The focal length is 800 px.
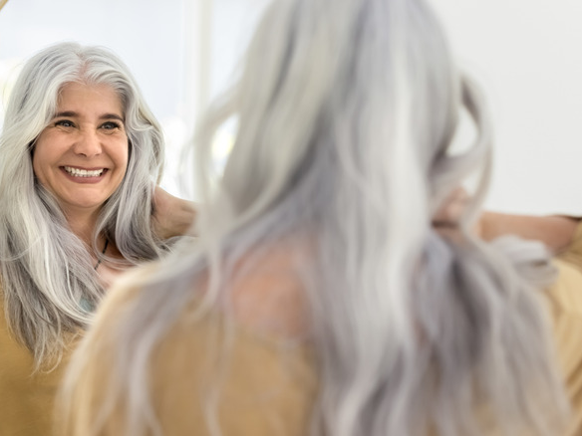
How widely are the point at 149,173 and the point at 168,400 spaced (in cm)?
34

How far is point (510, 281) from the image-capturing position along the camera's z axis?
24.2 inches

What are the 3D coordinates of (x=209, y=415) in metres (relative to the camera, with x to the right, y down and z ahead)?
(-0.06, 0.15, 0.61)

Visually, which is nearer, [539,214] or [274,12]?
[274,12]

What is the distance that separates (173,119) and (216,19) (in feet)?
0.38

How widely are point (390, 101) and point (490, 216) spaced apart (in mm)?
249

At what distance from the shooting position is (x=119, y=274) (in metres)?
0.92

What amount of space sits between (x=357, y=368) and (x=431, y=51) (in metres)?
0.24

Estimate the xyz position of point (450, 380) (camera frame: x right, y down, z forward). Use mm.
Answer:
(122, 124, 611)

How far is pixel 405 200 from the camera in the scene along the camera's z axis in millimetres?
571

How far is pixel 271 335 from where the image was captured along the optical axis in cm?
60

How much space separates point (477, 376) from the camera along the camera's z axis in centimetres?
61

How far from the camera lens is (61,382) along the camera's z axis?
862 mm

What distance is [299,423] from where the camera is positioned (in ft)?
2.03

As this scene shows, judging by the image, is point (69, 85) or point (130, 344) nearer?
point (130, 344)

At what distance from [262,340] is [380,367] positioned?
0.09m

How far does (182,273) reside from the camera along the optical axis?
0.62 metres

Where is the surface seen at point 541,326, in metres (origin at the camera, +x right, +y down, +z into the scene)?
(0.19, 0.08, 0.63)

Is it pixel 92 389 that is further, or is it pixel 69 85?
pixel 69 85

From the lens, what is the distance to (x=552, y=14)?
0.90 m

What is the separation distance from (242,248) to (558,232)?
339mm
